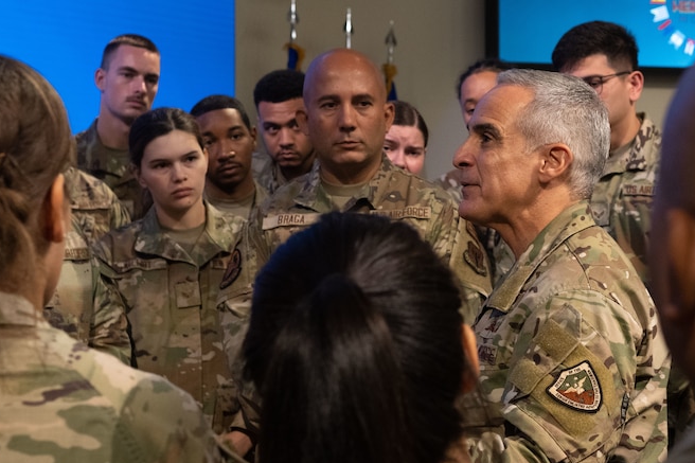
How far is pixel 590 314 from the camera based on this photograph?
190cm

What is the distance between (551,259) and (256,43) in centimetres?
399

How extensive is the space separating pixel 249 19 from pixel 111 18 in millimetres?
941

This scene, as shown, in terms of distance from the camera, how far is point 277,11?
5.92m

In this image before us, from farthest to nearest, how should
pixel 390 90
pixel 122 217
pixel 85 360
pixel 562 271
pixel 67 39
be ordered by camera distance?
pixel 390 90 > pixel 67 39 > pixel 122 217 > pixel 562 271 > pixel 85 360

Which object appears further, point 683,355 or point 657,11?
point 657,11

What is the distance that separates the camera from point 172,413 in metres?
1.28

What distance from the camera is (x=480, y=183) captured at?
2343mm

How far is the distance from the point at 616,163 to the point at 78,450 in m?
2.82

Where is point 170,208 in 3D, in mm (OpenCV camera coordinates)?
(-589, -77, 3591)

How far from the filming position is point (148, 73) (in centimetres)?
446

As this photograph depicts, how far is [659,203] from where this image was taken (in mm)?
764

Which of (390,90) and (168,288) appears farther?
(390,90)

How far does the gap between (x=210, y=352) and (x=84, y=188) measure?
79cm

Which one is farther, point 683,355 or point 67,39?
point 67,39

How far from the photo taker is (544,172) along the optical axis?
2.30 m

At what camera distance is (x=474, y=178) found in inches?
92.9

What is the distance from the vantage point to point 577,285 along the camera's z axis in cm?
197

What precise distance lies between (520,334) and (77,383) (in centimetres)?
94

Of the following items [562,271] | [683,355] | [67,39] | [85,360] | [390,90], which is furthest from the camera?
[390,90]

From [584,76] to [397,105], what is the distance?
1064mm

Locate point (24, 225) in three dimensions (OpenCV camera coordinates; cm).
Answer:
(-38, -1, 127)

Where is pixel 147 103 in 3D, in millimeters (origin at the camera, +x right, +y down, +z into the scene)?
(-816, -524, 4415)
